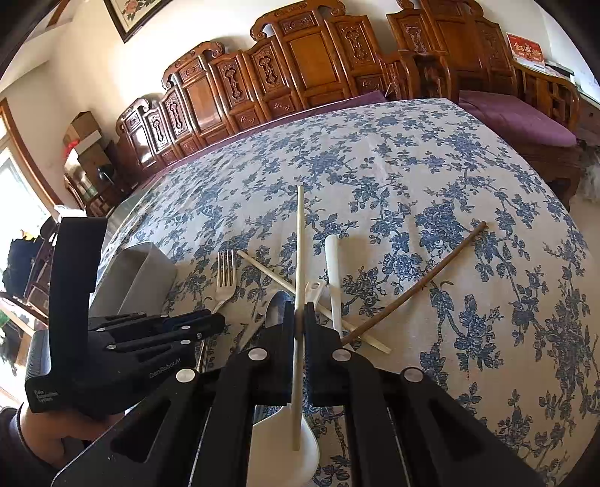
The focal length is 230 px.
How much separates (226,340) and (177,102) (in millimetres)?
1602

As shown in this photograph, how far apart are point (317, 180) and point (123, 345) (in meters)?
0.286

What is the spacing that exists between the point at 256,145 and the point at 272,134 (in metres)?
0.055

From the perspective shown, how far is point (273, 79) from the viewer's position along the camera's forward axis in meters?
0.967

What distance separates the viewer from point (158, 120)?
4.017 ft

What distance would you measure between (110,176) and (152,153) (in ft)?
1.408

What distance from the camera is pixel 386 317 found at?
0.513ft

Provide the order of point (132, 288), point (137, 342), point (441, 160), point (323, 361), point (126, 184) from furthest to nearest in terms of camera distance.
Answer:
point (126, 184) > point (441, 160) > point (132, 288) > point (137, 342) > point (323, 361)

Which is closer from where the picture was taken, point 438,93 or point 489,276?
point 489,276

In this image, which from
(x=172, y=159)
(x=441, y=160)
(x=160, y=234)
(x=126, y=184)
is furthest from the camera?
(x=126, y=184)

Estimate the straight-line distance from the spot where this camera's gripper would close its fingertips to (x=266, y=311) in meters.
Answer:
0.076

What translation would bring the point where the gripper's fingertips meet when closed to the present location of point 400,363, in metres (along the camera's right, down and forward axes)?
(0.067, 0.037, 0.002)

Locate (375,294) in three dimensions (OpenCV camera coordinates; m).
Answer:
(0.061, 0.033, 0.172)

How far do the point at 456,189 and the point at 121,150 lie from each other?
227.5cm

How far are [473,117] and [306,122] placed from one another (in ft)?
1.301

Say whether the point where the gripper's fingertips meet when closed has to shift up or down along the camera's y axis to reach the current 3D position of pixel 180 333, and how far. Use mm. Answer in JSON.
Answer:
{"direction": "down", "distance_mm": 22}

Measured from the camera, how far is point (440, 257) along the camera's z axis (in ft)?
0.556

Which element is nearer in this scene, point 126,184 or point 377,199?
point 377,199

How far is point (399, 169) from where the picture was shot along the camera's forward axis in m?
0.263

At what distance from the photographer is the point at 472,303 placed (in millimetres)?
133

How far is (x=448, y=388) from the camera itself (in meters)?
0.105

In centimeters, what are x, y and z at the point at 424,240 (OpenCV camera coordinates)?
(11.4, -1.1, 18.6)

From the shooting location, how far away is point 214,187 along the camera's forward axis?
16.96 inches

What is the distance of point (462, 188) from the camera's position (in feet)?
0.677

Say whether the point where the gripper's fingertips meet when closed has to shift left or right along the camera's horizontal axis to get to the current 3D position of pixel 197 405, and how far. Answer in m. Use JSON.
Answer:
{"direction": "left", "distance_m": 0.034}

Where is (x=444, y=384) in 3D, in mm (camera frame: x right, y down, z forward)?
(94, 85, 108)
